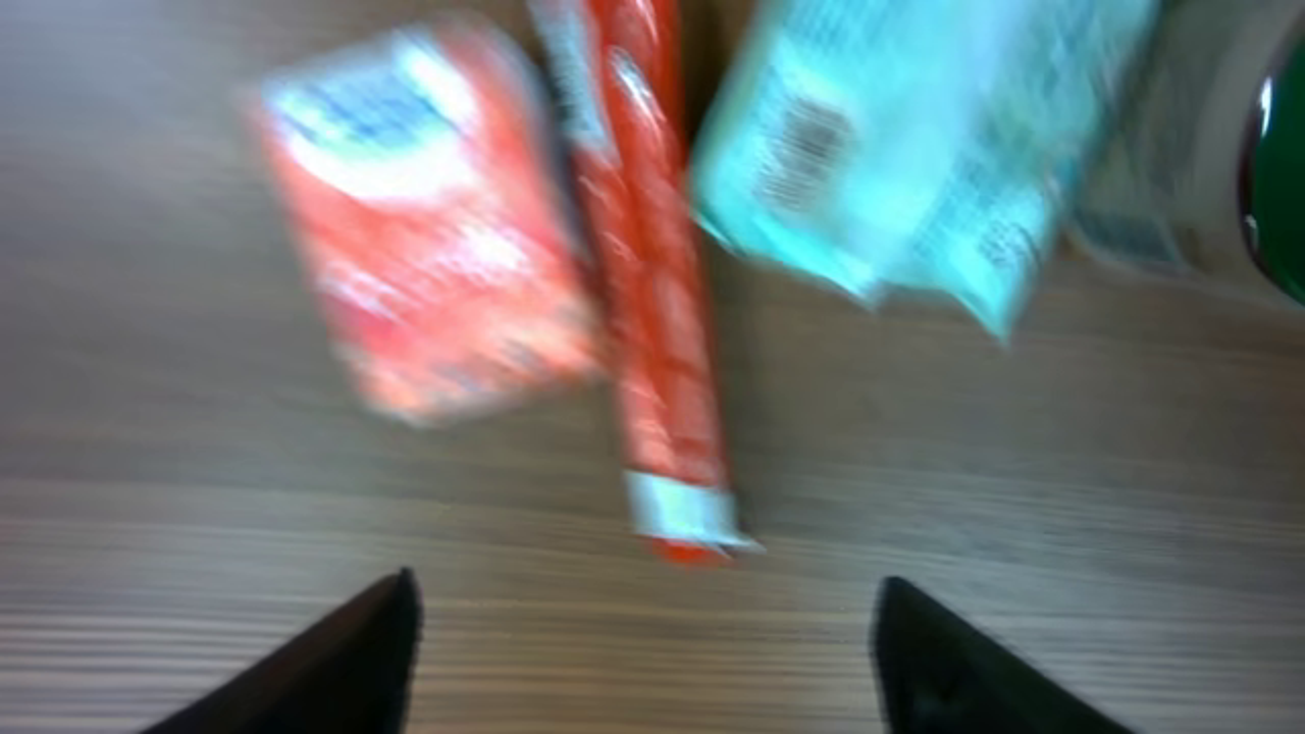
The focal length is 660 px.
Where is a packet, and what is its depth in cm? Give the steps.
Position in the image: (908, 113)
Edges: (746, 48), (1077, 177)
Size in pixels = sqrt((1077 - 746)^2 + (177 - 48)^2) = 355 px
Actual size ≈ 7.5 cm
Distance from the camera = focal length * actual size / size in pixels = 660 * 7.5 / 355 = 13.9 cm
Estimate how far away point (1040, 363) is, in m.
0.181
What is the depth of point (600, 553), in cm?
19.8
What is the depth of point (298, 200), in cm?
13.9
